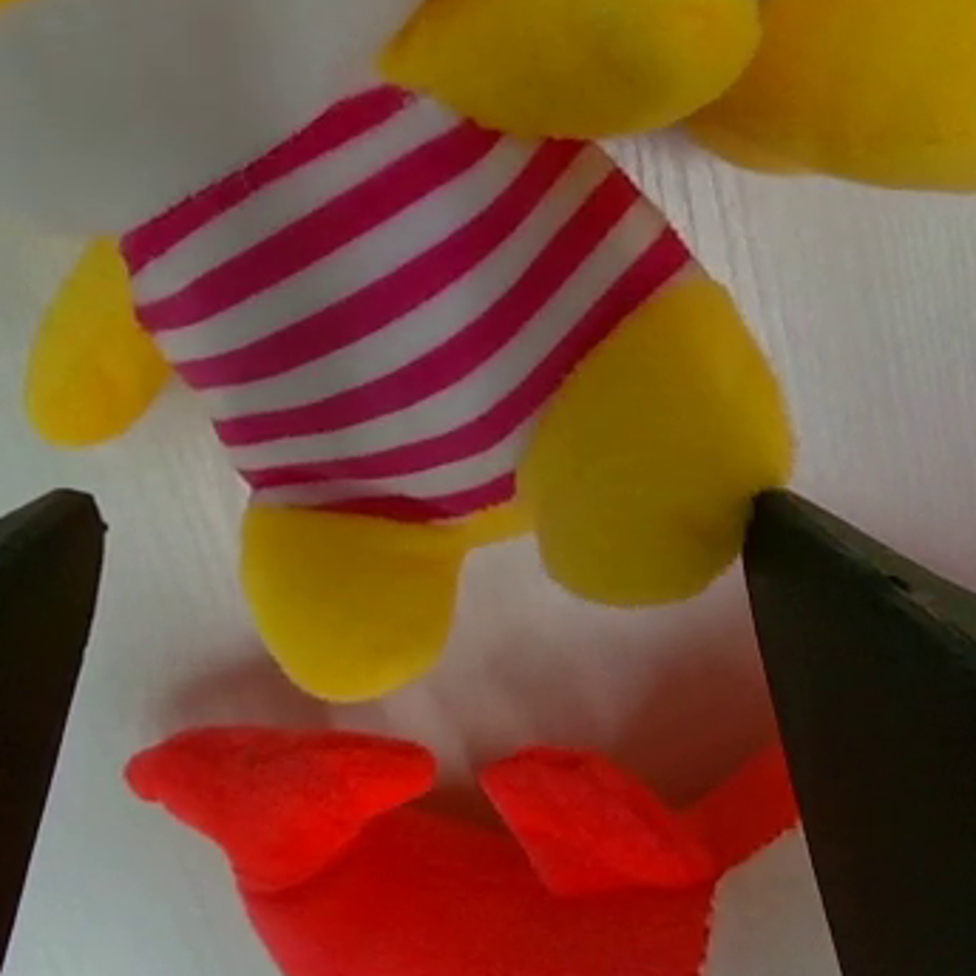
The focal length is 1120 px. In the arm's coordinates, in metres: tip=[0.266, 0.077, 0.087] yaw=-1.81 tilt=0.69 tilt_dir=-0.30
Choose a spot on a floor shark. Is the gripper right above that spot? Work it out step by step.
Floor shark: pixel (449, 892)
Spot straight below the gripper: (416, 479)
Error right in the picture ≈ 0.009 m
Error up in the picture ≈ -0.095 m
Picture right, in the arm's axes = (cos(yaw), sin(yaw)) = (cos(-1.81), sin(-1.81)) = (-0.237, -0.972)
Picture up, in the arm's axes = (-sin(yaw), cos(yaw)) = (0.972, -0.237)
Move = error right × picture right + error up × picture up = 0.009 × (-0.237, -0.972) + (-0.095) × (0.972, -0.237) = (-0.094, 0.014) m
Goal = tip + move = (0.266, 0.077) + (-0.094, 0.014) = (0.172, 0.091) m
Distance to move = √((-0.094)² + 0.014²) = 0.095 m
Lined up (within 0.02 m)? 0.095 ≥ 0.02, so no
